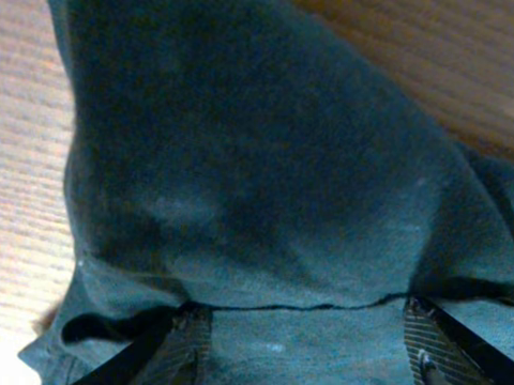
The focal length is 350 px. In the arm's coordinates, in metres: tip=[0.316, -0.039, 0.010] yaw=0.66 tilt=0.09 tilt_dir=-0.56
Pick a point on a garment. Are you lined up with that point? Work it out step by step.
Garment: at (275, 196)
Where the gripper would land: (303, 308)
Error right in the image: about -0.006 m
Error up in the image: about 0.035 m
Image right, in the arm's axes = (cos(yaw), sin(yaw)) = (cos(0.66), sin(0.66)) = (0.790, 0.613)
Image up, in the arm's axes = (-sin(yaw), cos(yaw)) = (-0.613, 0.790)
Move = error right * image right + error up * image up = -0.006 * (0.790, 0.613) + 0.035 * (-0.613, 0.790) = (-0.026, 0.024) m
Goal = tip + move = (0.316, -0.039) + (-0.026, 0.024) = (0.290, -0.015) m
Distance to move = sqrt((-0.026)^2 + 0.024^2) = 0.035 m
Lined up (within 0.02 m)? 0.035 >= 0.02, so no
